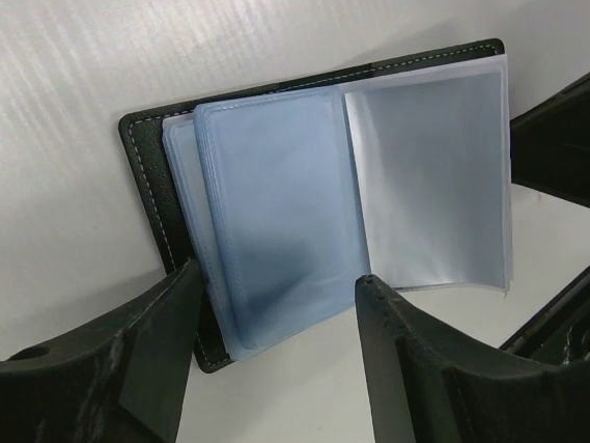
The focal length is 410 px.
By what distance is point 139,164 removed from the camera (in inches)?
5.35

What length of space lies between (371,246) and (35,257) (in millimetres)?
127

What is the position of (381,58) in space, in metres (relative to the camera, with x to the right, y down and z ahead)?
(0.037, -0.070, 0.176)

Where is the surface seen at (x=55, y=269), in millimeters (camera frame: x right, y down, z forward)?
(-78, 16, 132)

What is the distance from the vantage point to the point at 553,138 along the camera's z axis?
0.579 feet

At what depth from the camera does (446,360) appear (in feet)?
0.22

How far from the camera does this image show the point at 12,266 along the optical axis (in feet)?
0.41

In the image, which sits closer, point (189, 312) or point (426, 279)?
point (189, 312)

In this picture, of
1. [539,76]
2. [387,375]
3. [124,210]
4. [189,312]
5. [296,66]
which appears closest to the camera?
[387,375]

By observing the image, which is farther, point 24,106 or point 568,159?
point 568,159

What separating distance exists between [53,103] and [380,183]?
0.396 ft

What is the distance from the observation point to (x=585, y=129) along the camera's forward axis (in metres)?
0.17

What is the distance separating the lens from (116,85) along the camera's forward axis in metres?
0.13

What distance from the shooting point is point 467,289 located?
237 millimetres

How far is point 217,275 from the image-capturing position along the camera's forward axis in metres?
0.15

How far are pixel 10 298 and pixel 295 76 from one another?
0.12 m

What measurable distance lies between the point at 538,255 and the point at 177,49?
0.834ft

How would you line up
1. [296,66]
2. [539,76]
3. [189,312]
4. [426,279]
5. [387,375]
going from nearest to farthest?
1. [387,375]
2. [189,312]
3. [296,66]
4. [426,279]
5. [539,76]

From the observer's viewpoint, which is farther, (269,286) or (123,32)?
(269,286)

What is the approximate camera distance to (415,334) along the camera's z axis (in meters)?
0.09

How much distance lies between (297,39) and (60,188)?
3.89 inches

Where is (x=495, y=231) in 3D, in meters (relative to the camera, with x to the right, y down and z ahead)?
(0.083, 0.004, 0.165)

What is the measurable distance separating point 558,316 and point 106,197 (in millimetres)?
320
